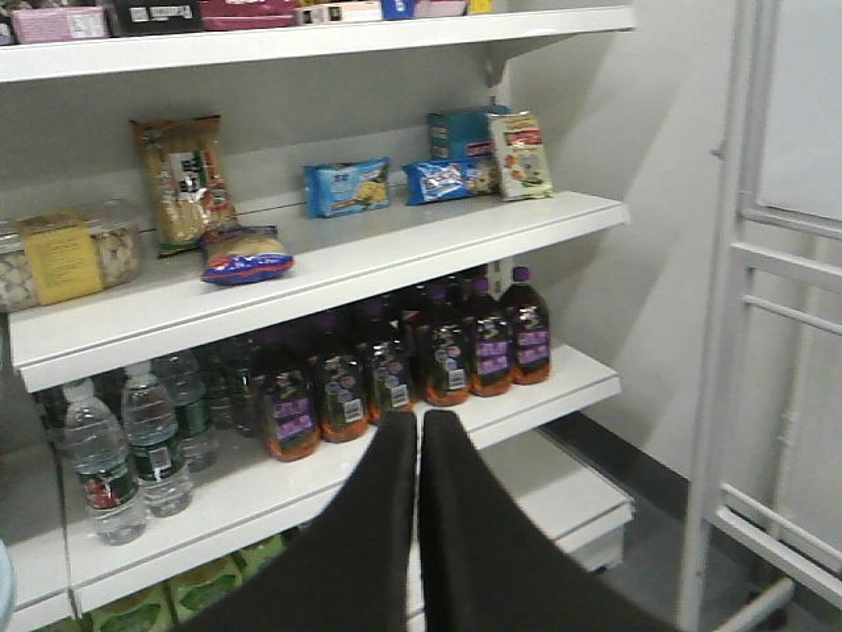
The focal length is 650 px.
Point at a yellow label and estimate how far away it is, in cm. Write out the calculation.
Location: (57, 240)
Edges: (48, 215), (73, 297)
Span in pixels = √((73 − 48)² + (297 − 215)²) = 86 px
Real span ≈ 11.3 cm
Depth = focal length × real span ÷ span in pixels = 650 × 11.3 ÷ 86 = 85.4 cm
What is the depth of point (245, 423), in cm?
102.6
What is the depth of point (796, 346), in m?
1.034
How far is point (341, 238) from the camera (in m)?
0.985
